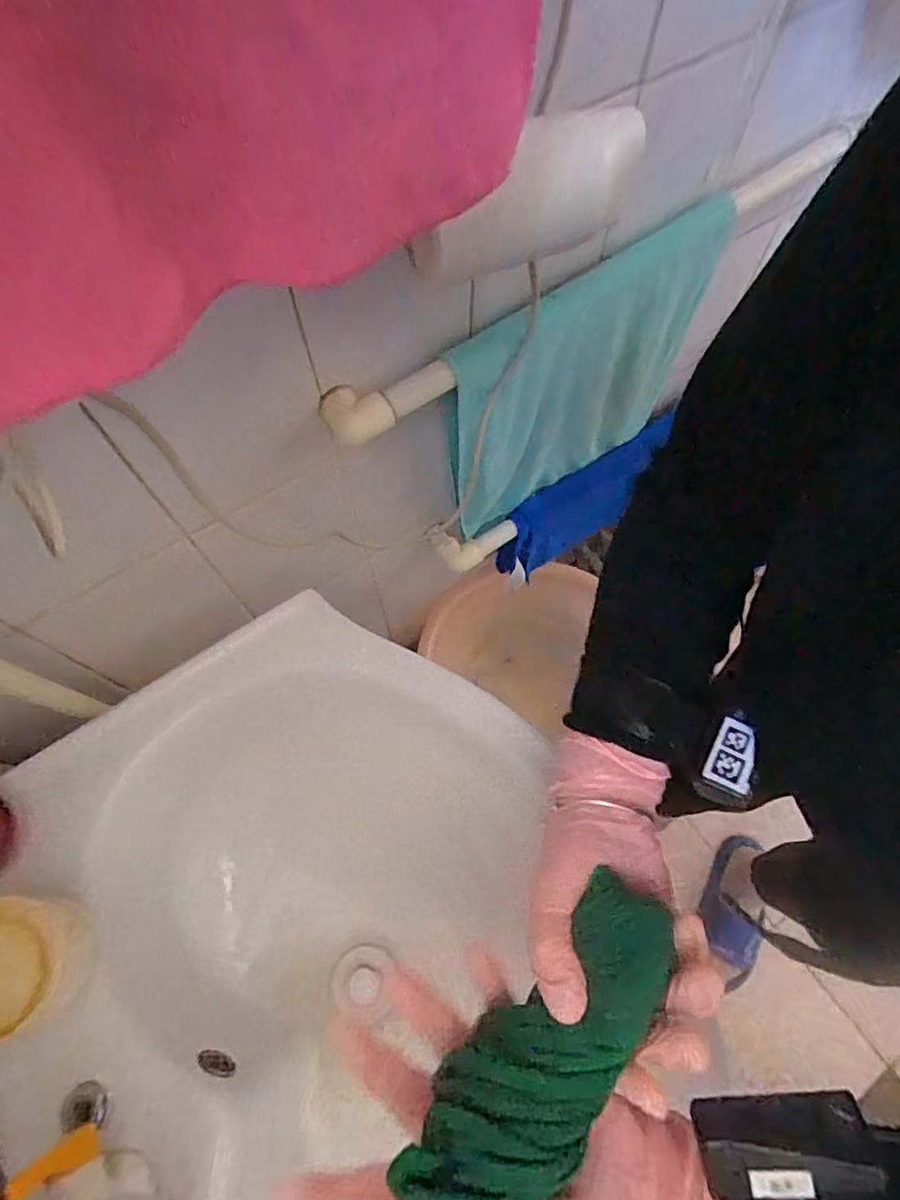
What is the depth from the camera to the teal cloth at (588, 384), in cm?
68.2
